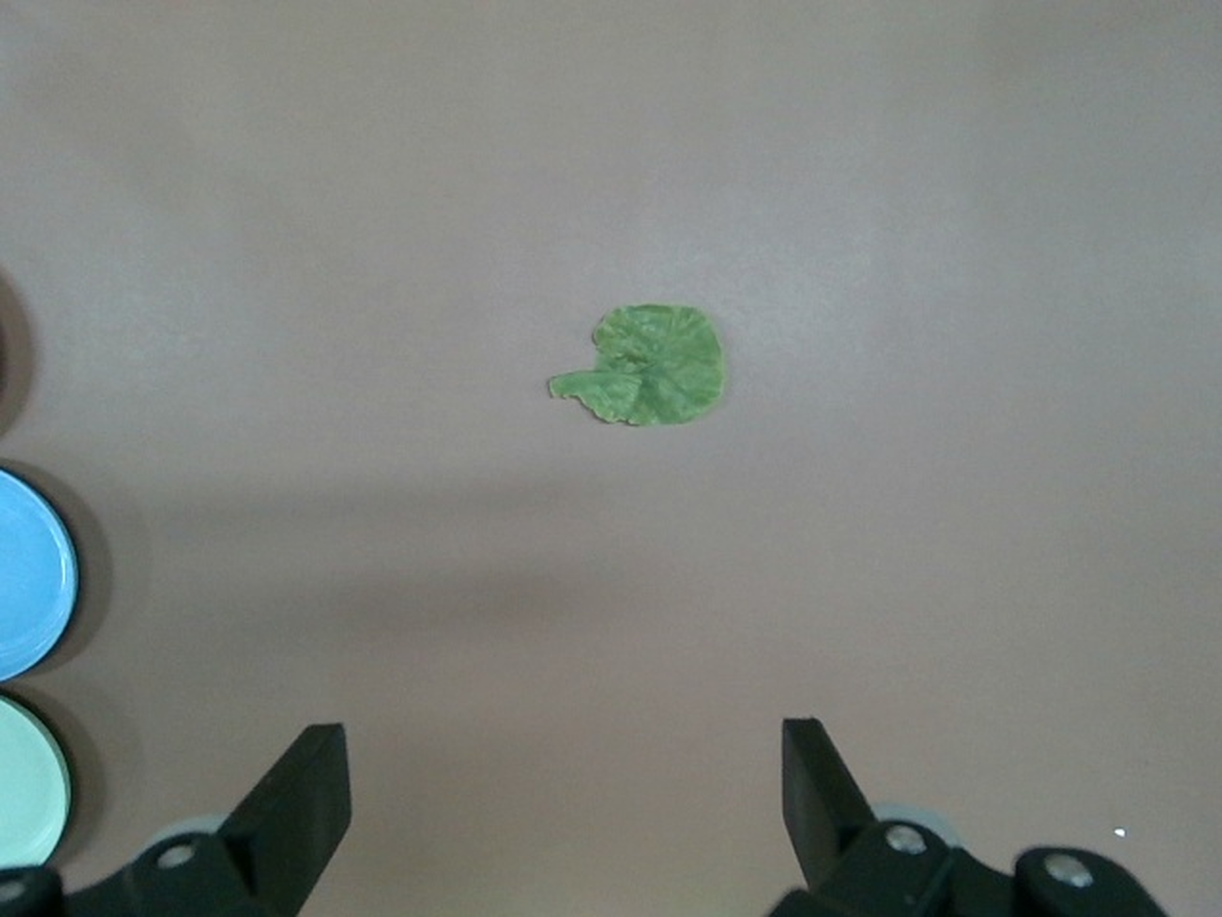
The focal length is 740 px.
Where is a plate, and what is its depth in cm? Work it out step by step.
Pixel: (35, 543)
Endpoints: (39, 493), (39, 660)
Size in the image = 660 - 493 = 167 px
Actual size ≈ 14.4 cm
Distance from the camera = focal length * actual size / size in the image = 740 * 14.4 / 167 = 63.8 cm
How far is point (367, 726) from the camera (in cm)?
66.3
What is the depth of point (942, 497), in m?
0.635
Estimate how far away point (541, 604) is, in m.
0.649
